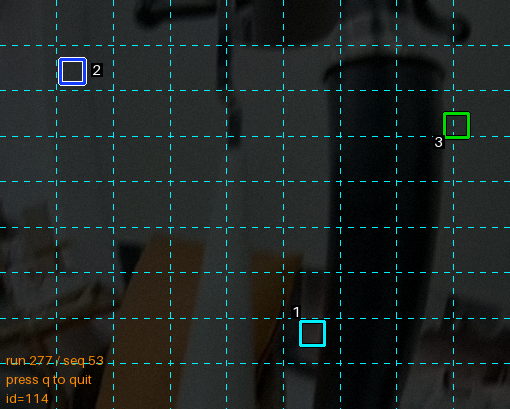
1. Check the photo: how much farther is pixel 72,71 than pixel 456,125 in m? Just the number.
0.783
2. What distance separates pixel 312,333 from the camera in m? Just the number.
0.892
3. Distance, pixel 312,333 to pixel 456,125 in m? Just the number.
0.702
